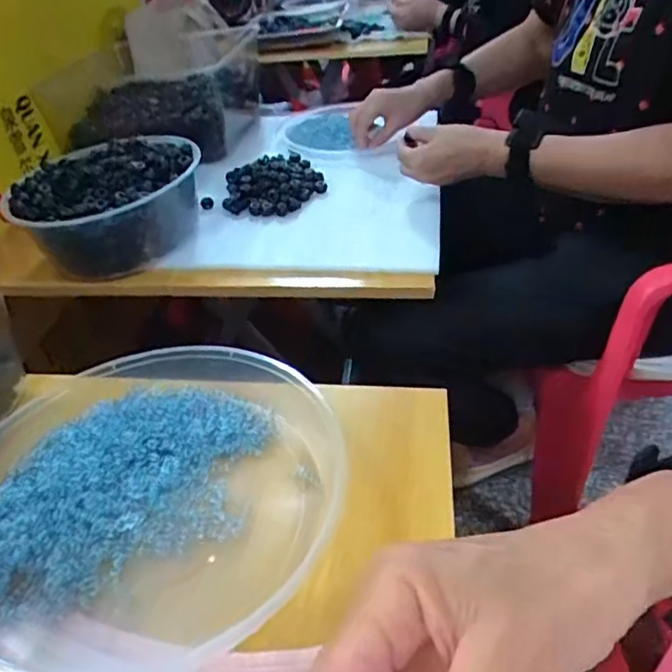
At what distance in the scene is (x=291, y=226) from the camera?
0.732 metres

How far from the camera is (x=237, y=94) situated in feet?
3.261

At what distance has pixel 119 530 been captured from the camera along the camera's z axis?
34.1 centimetres

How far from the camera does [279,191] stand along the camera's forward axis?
0.751m

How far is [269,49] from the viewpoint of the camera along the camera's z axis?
139.4 centimetres

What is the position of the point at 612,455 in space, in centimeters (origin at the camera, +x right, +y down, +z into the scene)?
(47.6, 20.6, 103.1)

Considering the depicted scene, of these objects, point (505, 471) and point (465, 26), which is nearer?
point (505, 471)

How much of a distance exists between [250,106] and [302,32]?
40.1 centimetres

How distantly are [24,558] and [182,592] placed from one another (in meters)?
0.092

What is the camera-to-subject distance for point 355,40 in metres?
1.351

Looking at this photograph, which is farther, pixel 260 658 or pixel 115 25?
pixel 115 25

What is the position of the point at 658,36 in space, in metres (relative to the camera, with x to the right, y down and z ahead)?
(0.305, -0.284, 0.557)

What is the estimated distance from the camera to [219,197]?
2.580 feet

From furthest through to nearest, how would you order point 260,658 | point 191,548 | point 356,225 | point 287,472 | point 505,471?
point 505,471 > point 356,225 > point 287,472 > point 191,548 > point 260,658

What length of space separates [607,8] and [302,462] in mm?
565

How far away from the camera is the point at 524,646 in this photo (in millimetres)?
183

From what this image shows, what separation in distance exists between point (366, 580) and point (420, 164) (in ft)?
1.948

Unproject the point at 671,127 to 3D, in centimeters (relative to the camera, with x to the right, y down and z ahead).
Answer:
(32.5, -20.3, 57.4)

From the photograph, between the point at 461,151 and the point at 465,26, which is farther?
the point at 465,26

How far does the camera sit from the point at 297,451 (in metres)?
0.387

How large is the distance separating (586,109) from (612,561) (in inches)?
23.55

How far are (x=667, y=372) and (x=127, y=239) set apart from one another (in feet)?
2.143

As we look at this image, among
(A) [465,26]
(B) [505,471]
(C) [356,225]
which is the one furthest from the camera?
(A) [465,26]
